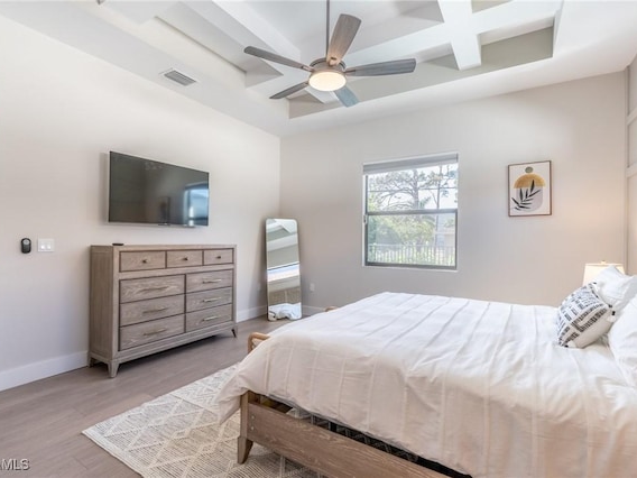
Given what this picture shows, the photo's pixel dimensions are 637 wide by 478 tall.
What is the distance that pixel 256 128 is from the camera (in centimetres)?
484

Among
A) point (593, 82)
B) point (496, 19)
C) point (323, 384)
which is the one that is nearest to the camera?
point (323, 384)

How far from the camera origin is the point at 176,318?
3228mm

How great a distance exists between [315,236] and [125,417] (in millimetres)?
3380

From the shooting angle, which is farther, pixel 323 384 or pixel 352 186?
pixel 352 186

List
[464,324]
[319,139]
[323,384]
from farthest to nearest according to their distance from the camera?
[319,139] → [464,324] → [323,384]

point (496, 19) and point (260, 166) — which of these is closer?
point (496, 19)

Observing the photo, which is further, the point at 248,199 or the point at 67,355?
the point at 248,199

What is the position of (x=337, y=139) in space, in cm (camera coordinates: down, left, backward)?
(-146, -27, -483)

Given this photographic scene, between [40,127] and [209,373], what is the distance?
2491mm

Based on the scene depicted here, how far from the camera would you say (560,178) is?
3502 millimetres

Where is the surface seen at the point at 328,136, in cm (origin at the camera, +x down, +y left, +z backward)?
(-153, -14, -490)

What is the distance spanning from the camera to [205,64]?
10.9ft

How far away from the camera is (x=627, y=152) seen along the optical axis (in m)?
3.21

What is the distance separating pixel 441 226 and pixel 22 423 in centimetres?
423

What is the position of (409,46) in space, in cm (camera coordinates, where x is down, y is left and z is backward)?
(-177, -84, -304)

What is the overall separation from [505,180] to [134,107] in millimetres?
4066

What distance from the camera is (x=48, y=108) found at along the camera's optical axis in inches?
106

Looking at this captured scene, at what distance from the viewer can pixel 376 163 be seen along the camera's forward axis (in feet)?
14.9

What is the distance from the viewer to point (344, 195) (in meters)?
4.77

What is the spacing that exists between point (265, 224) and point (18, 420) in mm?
3445

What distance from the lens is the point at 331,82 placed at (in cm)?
245

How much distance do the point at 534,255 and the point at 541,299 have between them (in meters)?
0.47
